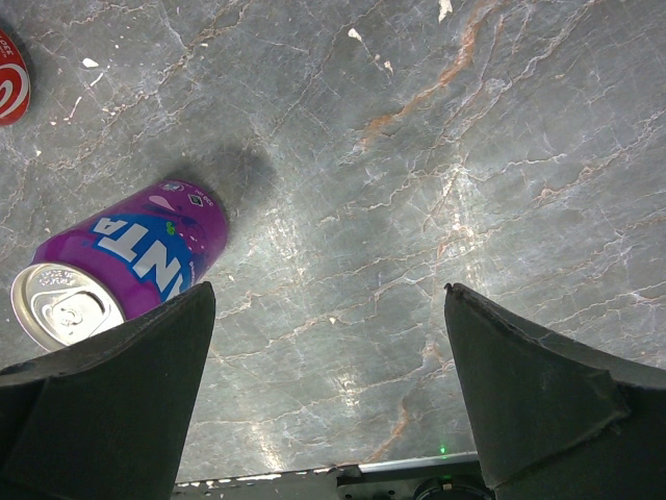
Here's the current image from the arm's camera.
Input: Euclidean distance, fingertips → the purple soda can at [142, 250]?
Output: 3.8 in
